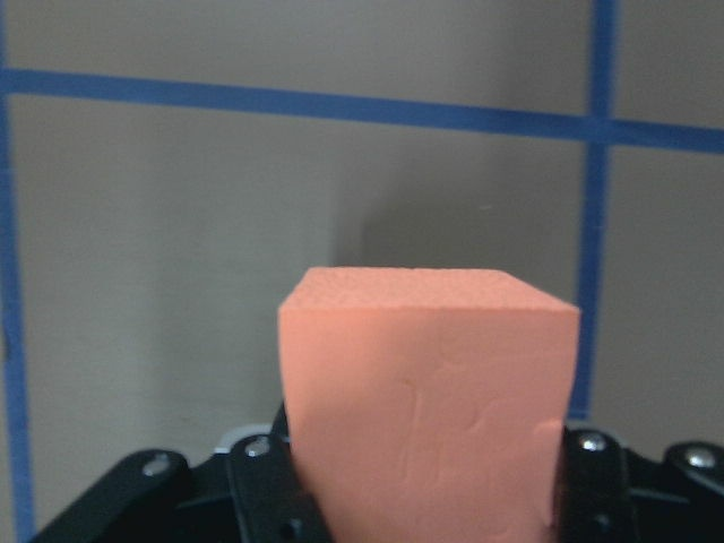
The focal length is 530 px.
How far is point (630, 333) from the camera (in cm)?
22.5
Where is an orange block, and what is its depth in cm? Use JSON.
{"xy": [428, 378], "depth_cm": 11.2}
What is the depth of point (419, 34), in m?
0.210
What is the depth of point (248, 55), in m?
0.211
